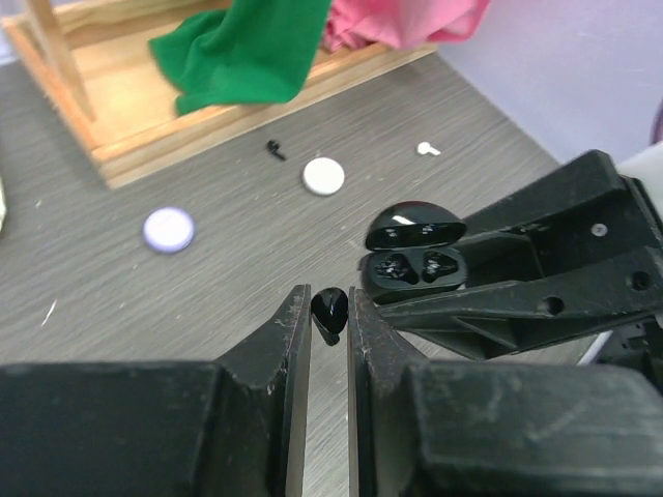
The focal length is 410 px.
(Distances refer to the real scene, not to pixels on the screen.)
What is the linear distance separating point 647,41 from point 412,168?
331 millimetres

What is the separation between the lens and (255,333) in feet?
0.324

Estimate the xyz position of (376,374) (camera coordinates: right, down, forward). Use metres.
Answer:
(0.008, 0.021, 0.069)

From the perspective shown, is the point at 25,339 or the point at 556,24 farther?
the point at 556,24

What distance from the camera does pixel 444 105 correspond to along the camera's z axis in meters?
0.629

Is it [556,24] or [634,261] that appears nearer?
[634,261]

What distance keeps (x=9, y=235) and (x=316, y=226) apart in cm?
30.9

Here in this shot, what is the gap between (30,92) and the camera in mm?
474

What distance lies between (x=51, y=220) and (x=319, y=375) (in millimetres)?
314

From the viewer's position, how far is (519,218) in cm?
18.7

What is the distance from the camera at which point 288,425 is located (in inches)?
2.87

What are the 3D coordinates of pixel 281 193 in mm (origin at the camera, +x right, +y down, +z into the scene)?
(-60, -68, 485)

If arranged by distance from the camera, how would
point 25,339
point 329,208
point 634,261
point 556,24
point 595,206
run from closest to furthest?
point 634,261, point 595,206, point 25,339, point 329,208, point 556,24

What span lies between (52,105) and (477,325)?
20.84 inches

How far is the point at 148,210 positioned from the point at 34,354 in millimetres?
171

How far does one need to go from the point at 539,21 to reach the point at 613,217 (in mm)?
550

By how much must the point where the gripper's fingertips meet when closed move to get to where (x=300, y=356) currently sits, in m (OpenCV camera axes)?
(-0.005, 0.008, -0.054)

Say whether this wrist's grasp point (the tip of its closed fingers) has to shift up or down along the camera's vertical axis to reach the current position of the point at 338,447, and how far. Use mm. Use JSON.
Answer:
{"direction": "down", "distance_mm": 163}

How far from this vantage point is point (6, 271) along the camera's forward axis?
376 mm

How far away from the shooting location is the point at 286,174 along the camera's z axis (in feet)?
1.641

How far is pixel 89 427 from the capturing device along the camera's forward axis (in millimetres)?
31

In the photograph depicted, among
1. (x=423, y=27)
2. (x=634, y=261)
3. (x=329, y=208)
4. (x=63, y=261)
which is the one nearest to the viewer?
(x=634, y=261)

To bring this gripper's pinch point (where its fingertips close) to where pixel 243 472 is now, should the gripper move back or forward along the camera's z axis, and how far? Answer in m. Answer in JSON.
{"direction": "back", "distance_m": 0.097}

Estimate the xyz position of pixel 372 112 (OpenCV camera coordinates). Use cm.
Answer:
(5.9, -20.0, 58.6)

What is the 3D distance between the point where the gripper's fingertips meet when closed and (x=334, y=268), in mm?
304

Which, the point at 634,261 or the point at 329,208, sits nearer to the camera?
the point at 634,261

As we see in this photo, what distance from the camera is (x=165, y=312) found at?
39.1 cm
